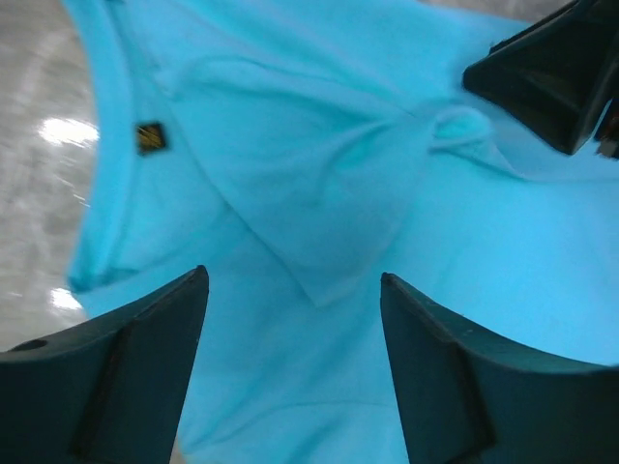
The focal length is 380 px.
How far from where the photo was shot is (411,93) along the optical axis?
246 millimetres

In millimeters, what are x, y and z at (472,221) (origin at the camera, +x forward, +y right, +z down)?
(273, 119, -9)

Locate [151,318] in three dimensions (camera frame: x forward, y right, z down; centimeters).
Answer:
(9.8, -4.1, 2.2)

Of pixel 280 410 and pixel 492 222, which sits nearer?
pixel 280 410

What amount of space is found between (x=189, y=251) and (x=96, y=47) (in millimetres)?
121

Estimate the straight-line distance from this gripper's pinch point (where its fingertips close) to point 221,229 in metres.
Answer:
0.095

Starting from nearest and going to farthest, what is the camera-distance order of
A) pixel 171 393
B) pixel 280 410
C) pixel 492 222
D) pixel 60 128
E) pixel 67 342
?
pixel 67 342 → pixel 171 393 → pixel 60 128 → pixel 280 410 → pixel 492 222

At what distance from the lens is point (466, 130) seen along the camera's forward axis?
240 mm

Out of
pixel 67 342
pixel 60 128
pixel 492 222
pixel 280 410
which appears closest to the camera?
pixel 67 342

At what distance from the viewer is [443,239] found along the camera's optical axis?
0.269 metres

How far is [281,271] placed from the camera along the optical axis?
0.243 m

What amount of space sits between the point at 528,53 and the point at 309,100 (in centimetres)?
11.7

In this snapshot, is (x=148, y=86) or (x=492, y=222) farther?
(x=492, y=222)

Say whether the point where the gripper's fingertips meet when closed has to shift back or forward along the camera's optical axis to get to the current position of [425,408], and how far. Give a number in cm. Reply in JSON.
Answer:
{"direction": "back", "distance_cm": 5.5}

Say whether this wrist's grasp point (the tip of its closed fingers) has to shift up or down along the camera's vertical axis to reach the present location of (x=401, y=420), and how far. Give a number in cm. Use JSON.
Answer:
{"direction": "down", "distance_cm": 4.0}

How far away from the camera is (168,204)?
0.220m

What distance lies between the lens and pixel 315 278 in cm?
24.5

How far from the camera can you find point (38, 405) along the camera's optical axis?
58 mm

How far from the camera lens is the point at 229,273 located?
0.767ft

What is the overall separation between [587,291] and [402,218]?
7.33 inches

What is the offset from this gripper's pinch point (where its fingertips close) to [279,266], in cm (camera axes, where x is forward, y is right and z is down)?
(9.3, -1.3, 0.3)

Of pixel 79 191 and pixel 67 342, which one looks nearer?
pixel 67 342

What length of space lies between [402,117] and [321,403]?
20.1cm

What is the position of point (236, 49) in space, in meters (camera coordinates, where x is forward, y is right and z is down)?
(0.206, -0.039, -0.101)

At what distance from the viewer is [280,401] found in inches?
10.03

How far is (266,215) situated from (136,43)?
11.7 cm

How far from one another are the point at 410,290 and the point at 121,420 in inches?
3.44
